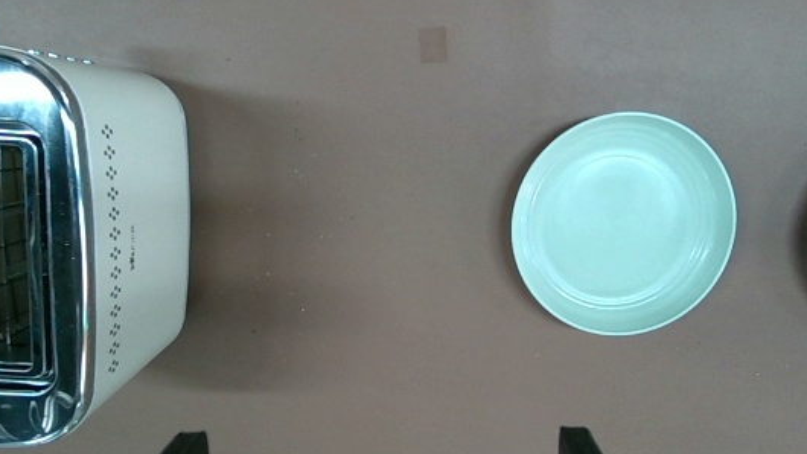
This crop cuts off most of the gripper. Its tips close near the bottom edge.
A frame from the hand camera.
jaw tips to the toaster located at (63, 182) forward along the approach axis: 18.4 centimetres.
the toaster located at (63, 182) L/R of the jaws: Left.
